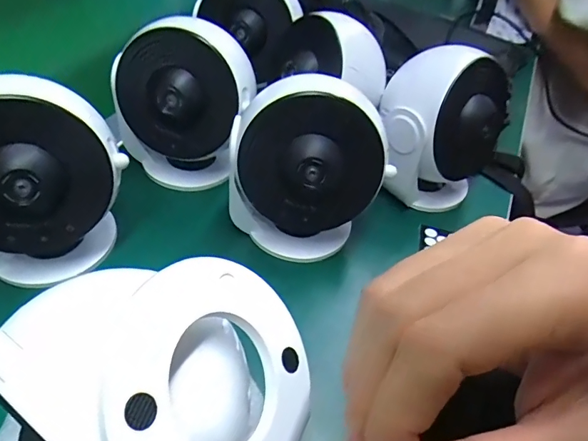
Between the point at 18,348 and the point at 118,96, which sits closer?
the point at 18,348

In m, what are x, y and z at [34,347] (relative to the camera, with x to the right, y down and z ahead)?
(-0.096, 0.047, 0.166)

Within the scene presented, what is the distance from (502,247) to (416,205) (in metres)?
0.284

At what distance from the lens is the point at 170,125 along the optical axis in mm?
345

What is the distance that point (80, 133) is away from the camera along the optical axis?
26.5cm

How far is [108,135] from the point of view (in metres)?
0.280

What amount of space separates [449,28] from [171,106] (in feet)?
1.856

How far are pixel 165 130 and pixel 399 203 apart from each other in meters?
0.205

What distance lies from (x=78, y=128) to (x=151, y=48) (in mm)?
96

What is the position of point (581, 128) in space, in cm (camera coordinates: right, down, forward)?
(48.4, -15.6, 75.2)

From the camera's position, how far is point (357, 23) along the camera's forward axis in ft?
1.211

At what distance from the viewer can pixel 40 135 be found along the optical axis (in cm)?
25.7

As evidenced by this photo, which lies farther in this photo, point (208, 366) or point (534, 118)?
point (534, 118)

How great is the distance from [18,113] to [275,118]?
0.480ft

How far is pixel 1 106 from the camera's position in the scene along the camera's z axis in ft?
0.805

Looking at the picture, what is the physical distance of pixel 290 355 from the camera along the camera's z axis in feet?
0.585

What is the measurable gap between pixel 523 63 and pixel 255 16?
520mm

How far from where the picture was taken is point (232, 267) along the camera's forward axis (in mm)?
170

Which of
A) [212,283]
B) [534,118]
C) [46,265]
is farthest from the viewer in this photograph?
[534,118]

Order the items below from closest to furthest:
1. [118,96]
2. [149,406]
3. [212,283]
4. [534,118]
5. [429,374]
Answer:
[429,374] < [149,406] < [212,283] < [118,96] < [534,118]

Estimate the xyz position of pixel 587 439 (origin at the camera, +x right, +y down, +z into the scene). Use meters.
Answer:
(0.067, 0.050, 0.101)

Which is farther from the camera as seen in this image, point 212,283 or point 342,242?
point 342,242

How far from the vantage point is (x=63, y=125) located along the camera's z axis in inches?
10.21
